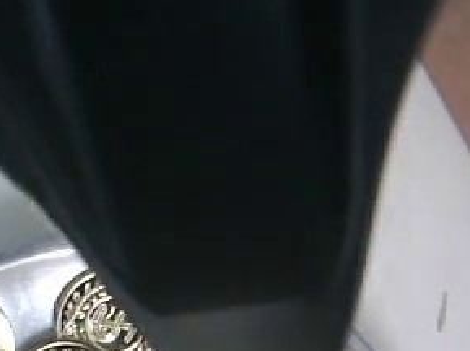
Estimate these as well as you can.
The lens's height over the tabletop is 23.8 cm.
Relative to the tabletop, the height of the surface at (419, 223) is 0.0 cm.
